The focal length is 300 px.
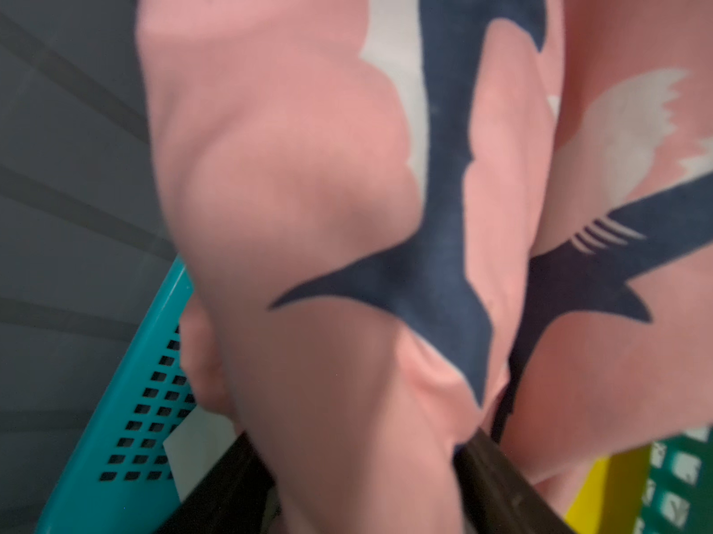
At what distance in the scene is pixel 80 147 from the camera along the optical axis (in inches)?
6.12

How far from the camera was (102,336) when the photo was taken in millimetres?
189

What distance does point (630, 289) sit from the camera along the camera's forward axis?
0.245 feet

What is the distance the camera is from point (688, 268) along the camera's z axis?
0.223 ft

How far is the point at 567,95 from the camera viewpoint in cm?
8.5

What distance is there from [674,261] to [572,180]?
0.097 ft

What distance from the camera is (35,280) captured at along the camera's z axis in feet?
0.514

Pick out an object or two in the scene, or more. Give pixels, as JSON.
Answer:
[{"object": "shorts", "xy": [323, 208]}]

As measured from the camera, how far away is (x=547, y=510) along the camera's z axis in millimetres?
61

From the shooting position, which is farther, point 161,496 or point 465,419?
point 161,496

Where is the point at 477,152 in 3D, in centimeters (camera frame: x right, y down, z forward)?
(2.6, -2.3, 6.3)

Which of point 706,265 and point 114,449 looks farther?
point 114,449

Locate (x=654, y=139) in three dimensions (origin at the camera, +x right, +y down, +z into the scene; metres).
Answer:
(0.071, -0.028, 0.071)

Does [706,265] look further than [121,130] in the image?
No

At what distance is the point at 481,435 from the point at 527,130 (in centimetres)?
7.0

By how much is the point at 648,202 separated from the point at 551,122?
0.030m

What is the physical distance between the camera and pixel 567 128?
0.281 feet

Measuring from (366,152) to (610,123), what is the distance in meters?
0.069
